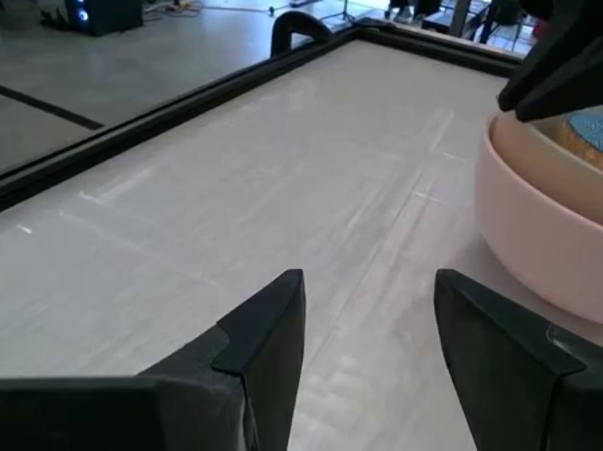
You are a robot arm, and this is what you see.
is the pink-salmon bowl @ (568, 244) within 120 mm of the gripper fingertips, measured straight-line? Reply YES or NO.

NO

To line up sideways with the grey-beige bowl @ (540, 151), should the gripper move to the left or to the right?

right

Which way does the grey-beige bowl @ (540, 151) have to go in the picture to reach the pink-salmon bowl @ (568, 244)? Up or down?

down

